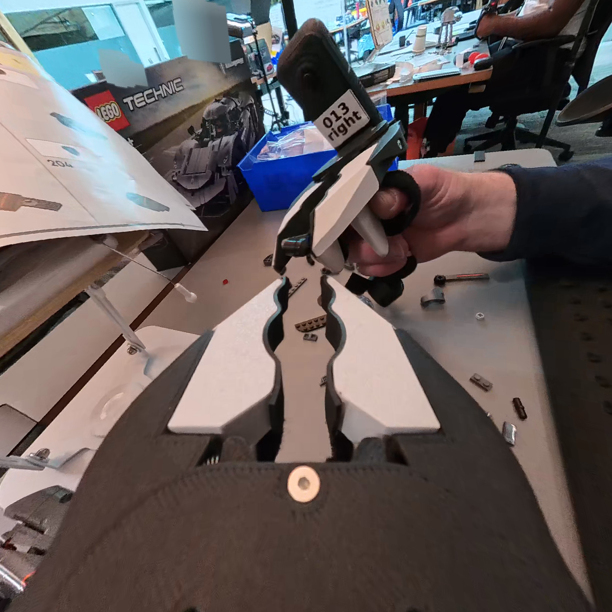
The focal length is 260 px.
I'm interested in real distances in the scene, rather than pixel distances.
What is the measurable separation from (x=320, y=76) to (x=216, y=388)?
0.231 meters

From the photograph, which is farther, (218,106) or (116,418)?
(218,106)

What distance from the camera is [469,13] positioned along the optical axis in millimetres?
2180

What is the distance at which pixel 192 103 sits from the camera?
0.437 metres

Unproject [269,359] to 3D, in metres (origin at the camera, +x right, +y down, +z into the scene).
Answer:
(-0.011, 0.017, 0.082)

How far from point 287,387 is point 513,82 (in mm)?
1887

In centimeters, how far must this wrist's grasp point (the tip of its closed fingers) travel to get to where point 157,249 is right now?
41.5

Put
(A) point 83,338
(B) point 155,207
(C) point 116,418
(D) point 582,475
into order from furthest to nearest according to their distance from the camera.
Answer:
(A) point 83,338
(C) point 116,418
(B) point 155,207
(D) point 582,475

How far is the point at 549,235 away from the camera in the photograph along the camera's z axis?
222 mm

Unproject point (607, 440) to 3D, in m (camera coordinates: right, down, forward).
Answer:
(0.205, 0.092, 0.175)

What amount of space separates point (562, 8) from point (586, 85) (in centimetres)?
42.4

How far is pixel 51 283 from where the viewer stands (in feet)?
0.602

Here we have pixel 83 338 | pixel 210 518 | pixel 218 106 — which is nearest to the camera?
pixel 210 518

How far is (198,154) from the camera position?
46.4cm

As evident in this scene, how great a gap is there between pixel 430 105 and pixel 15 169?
8.023 feet

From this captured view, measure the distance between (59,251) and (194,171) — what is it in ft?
1.118

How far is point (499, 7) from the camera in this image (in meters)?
1.684

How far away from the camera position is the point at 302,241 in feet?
0.435

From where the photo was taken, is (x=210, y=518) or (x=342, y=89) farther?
(x=342, y=89)

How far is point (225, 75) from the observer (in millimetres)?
491

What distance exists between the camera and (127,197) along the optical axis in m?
0.234

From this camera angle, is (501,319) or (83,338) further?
(83,338)

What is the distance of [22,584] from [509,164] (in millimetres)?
754

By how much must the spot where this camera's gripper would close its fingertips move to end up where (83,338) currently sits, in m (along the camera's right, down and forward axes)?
(-0.355, 0.068, 0.258)

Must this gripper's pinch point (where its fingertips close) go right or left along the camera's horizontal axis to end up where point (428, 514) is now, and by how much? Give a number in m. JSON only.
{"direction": "right", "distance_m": 0.021}

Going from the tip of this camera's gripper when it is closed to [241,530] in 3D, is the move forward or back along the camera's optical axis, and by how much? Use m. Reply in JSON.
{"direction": "back", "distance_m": 0.108}

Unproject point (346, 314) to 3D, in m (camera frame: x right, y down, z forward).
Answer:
(0.016, 0.003, 0.102)
